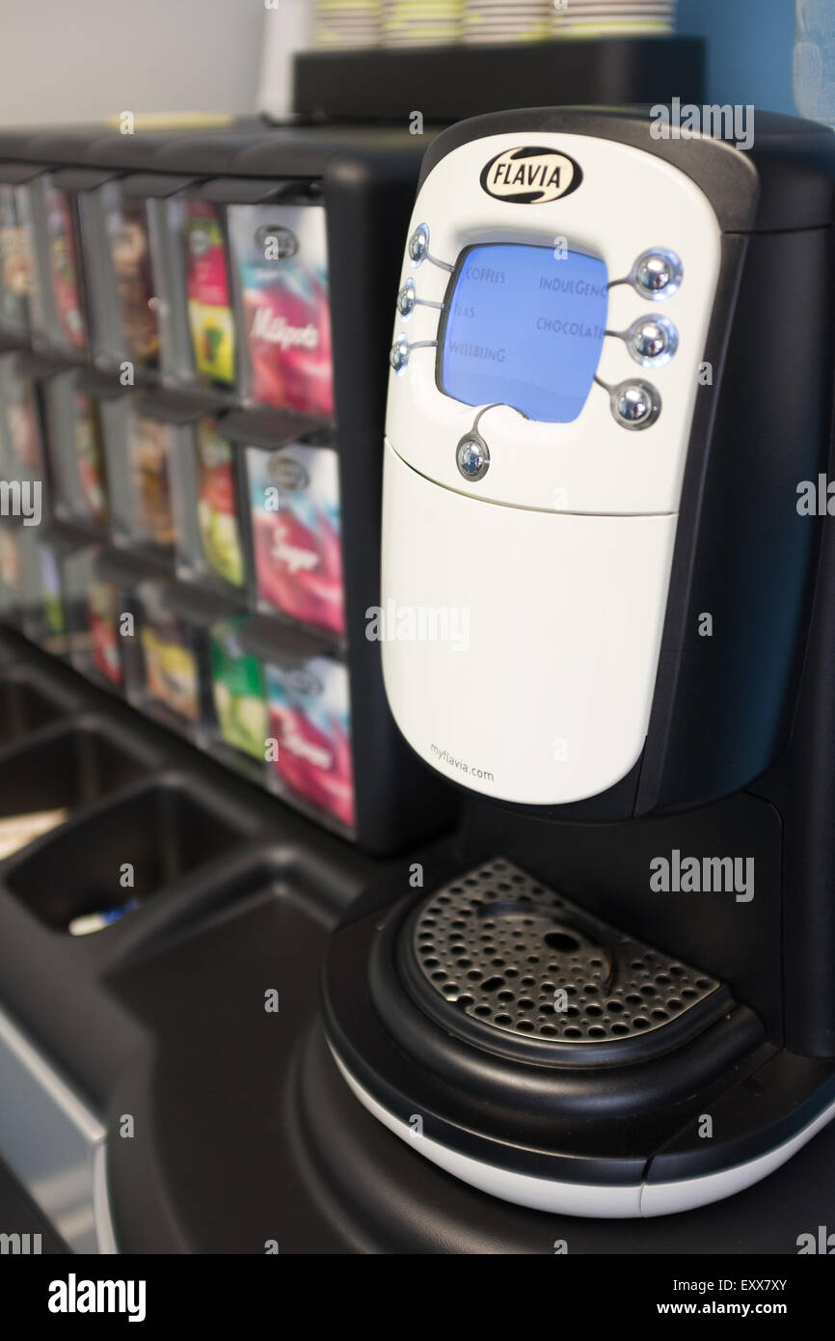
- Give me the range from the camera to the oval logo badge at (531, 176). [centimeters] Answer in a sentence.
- The range from the camera to the oval logo badge at (531, 176) is 71.1 centimeters.
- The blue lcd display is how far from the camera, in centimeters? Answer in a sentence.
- In this image, the depth of the blue lcd display is roughly 72.4 centimeters.
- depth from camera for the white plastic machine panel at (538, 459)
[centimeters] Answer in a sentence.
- Looking through the camera, the white plastic machine panel at (538, 459) is about 71.5 centimeters away.
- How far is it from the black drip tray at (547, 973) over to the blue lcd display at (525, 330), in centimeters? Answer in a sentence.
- As the crow flies, the black drip tray at (547, 973) to the blue lcd display at (525, 330) is 30.4 centimeters.
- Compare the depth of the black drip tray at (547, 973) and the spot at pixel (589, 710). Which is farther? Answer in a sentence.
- Between the black drip tray at (547, 973) and the spot at pixel (589, 710), the more distant from the lens is the black drip tray at (547, 973).
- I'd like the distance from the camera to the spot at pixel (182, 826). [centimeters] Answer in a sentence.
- The range from the camera to the spot at pixel (182, 826) is 120.7 centimeters.
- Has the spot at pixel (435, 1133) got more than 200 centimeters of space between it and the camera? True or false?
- False.
